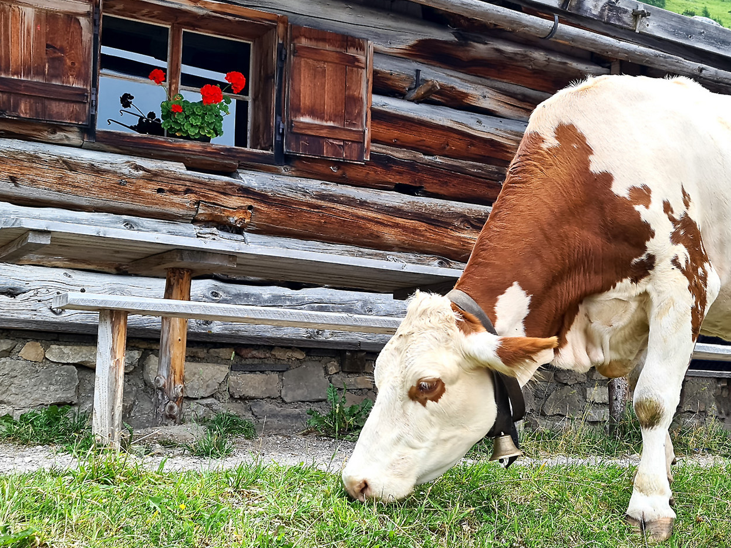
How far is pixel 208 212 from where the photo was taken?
6.32 metres

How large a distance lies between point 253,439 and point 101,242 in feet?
5.31

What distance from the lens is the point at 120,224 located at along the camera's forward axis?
241 inches

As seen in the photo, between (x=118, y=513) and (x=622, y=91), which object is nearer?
(x=118, y=513)

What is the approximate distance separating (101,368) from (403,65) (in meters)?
3.69

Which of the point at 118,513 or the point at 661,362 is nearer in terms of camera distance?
the point at 118,513

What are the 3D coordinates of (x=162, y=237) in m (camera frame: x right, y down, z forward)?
(-1.04, -0.19, 4.79)

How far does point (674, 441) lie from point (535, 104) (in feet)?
9.83

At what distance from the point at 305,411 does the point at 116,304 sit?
2.49m

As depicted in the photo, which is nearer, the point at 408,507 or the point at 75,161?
the point at 408,507

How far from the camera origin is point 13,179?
5.85m

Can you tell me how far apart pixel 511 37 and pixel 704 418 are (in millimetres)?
3709

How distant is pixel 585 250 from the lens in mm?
3658

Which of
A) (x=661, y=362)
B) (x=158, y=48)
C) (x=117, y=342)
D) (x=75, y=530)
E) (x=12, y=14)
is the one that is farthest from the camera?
(x=158, y=48)

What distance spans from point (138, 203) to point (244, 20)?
5.00 ft

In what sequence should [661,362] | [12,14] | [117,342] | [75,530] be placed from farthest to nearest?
[12,14] → [117,342] → [661,362] → [75,530]

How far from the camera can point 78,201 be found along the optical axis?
19.7ft

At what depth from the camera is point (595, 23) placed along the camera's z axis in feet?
24.1

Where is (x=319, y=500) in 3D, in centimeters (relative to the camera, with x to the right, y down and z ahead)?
(-16, 81, 328)

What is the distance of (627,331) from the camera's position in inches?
150

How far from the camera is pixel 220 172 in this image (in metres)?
6.48

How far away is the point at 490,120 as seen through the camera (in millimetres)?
7440

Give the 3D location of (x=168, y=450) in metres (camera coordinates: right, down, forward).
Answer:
(-1.03, 0.93, 4.92)
